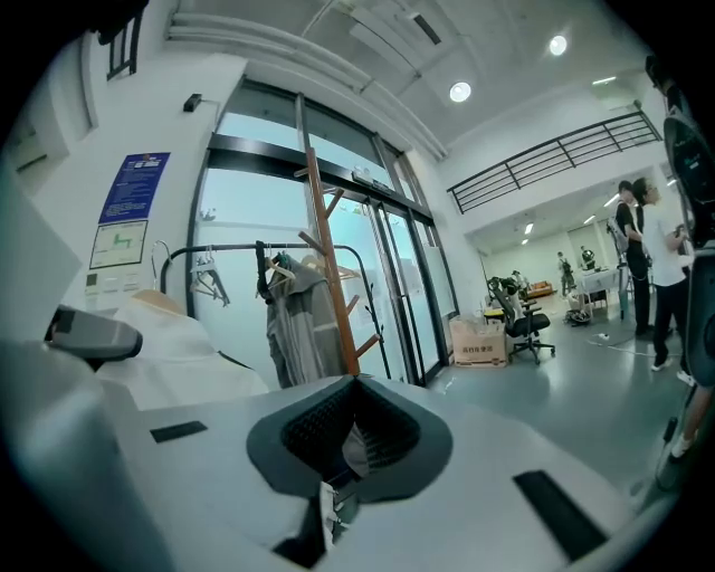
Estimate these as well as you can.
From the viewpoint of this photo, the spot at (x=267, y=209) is 46.4 in away.
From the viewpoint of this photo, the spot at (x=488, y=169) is 113.4 in away.
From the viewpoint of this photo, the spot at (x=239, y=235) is 39.5 in away.
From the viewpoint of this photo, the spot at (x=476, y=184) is 126.5 in away.
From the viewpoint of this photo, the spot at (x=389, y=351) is 64.9 in away.
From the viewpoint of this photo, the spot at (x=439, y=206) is 117.4 in away.
